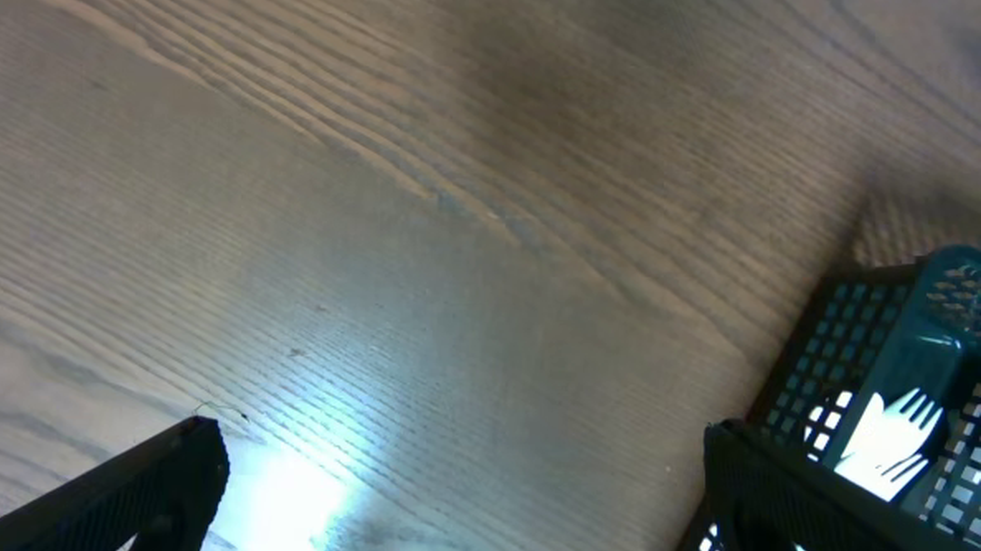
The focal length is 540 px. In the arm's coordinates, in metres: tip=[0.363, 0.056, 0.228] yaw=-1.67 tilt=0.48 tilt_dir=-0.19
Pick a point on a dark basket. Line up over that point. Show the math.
Dark basket: at (887, 330)
Going straight down, the gripper lands at: (437, 321)
Gap right in the image ≈ 0.222 m
Gap up in the image ≈ 0.004 m
Image right, in the arm's axes = (cos(yaw), sin(yaw)) = (cos(-1.67), sin(-1.67)) = (-0.099, -0.995)
Image up, in the arm's axes = (-sin(yaw), cos(yaw)) = (0.995, -0.099)
Move = gap right · image right + gap up · image up = 0.222 · (-0.099, -0.995) + 0.004 · (0.995, -0.099) = (-0.018, -0.221) m
Goal = tip + move = (0.363, 0.056) + (-0.018, -0.221) = (0.345, -0.165) m
Length of the move = √((-0.018)² + (-0.221)²) = 0.222 m
Lined up before moving (within 0.02 m)? 0.222 ≥ 0.02, so no
